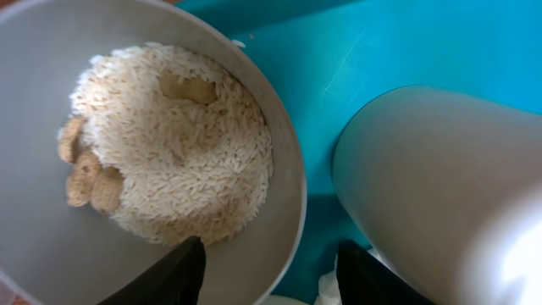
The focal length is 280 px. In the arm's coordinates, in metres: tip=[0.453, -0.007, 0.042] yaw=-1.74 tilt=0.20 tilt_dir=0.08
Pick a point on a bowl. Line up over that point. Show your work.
Bowl: pixel (72, 257)
Going straight down, the gripper lands at: (271, 224)
Gap right in the image ≈ -0.084 m
Gap up in the image ≈ -0.015 m
Image right, in the arm's axes = (cos(yaw), sin(yaw)) = (cos(-1.74), sin(-1.74)) = (-0.168, -0.986)
Image up, in the arm's axes = (-sin(yaw), cos(yaw)) = (0.986, -0.168)
Move = gap right × image right + gap up × image up = -0.084 × (-0.168, -0.986) + (-0.015) × (0.986, -0.168) = (-0.001, 0.085) m
Goal = tip + move = (0.453, -0.007) + (-0.001, 0.085) = (0.452, 0.078) m
Length of the move = √((-0.001)² + 0.085²) = 0.085 m
Lined up before the move (within 0.02 m)? 0.085 ≥ 0.02, so no
